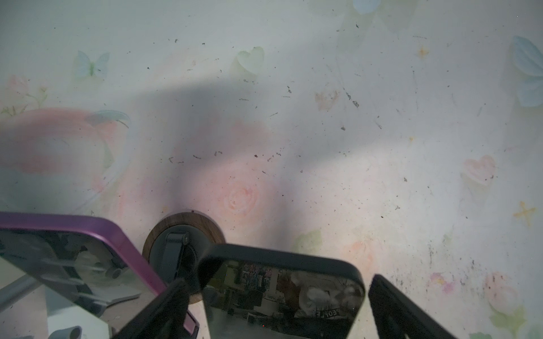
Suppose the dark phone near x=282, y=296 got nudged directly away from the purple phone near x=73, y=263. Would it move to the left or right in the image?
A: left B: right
B
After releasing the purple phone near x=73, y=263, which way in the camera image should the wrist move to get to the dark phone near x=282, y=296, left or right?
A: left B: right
B
